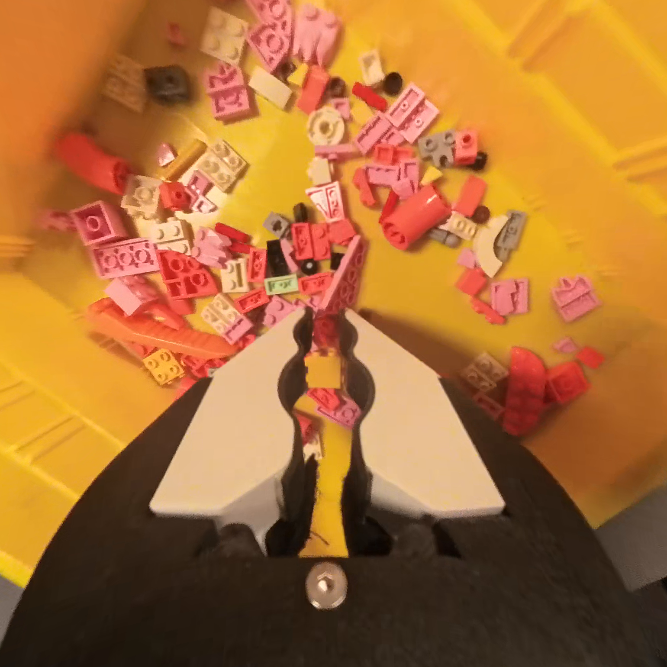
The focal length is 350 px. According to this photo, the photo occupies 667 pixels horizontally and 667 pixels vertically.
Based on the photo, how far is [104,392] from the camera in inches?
6.24

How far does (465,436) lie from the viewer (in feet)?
0.26

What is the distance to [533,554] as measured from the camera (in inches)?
2.21

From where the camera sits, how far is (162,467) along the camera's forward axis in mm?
70

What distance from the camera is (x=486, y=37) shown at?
10.5 cm

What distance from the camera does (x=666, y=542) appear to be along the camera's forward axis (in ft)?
0.65

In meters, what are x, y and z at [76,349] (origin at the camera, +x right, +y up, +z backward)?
(-0.123, -0.009, -0.166)

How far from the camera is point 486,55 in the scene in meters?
0.11

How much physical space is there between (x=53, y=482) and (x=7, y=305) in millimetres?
92

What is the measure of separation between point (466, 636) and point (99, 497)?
0.07 metres

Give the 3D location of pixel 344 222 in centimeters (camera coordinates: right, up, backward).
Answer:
(0.5, 4.8, -15.7)

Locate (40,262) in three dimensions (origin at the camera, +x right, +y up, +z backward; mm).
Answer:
(-148, 35, -176)

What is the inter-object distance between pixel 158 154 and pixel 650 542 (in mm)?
334

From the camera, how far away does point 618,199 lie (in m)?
0.12

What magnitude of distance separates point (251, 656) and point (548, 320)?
0.18 metres

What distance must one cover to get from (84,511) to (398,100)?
17.1 centimetres

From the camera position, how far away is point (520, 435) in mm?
187

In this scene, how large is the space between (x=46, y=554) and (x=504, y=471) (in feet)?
0.28
